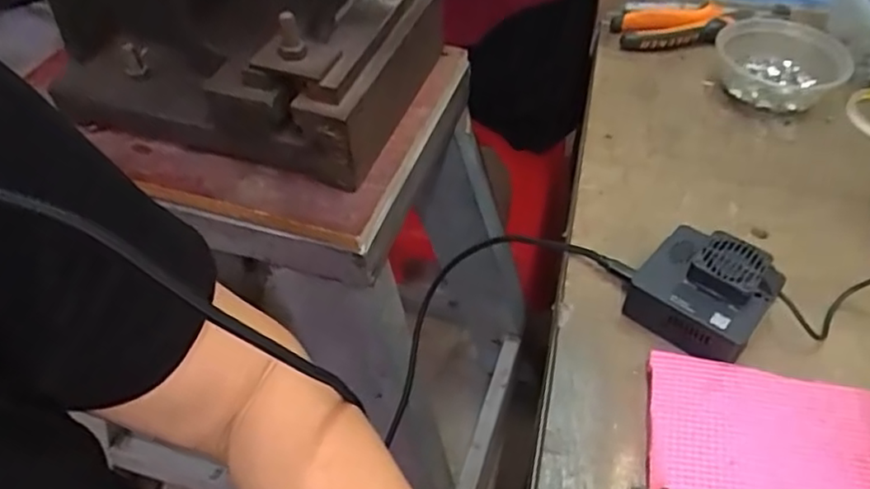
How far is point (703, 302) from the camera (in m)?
0.400
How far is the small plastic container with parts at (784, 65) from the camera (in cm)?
60.3
